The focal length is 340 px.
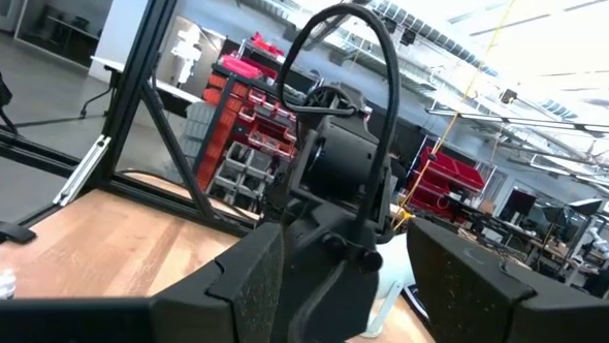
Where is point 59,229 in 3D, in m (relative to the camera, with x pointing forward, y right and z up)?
(0.495, -0.359, -0.086)

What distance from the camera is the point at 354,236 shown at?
0.193 m

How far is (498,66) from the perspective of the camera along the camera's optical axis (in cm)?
469.4

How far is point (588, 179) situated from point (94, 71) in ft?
25.340

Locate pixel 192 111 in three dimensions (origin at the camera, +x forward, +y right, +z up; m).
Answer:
(2.564, -0.851, 0.460)

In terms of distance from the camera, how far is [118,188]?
2.213 ft

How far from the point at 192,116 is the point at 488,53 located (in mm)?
3963

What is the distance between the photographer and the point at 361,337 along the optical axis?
0.558 meters

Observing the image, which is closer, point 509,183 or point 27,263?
point 27,263

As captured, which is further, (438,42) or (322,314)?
(438,42)

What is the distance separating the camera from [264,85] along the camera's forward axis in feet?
7.821

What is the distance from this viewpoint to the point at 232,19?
4753 mm

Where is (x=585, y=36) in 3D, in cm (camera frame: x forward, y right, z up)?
(370.9, 323.8, 155.1)

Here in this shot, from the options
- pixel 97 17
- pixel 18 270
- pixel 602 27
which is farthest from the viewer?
pixel 97 17

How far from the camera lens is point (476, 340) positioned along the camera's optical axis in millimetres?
68

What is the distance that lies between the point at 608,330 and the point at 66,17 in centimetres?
644.8

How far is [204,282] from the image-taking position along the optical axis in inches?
2.54

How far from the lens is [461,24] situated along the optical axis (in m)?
4.211

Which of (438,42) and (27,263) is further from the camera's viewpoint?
(438,42)

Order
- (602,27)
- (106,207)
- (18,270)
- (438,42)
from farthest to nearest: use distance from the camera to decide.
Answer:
1. (438,42)
2. (602,27)
3. (106,207)
4. (18,270)

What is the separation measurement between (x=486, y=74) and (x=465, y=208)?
2.037m

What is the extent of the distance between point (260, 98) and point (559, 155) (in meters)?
5.030

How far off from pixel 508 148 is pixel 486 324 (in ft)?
19.473
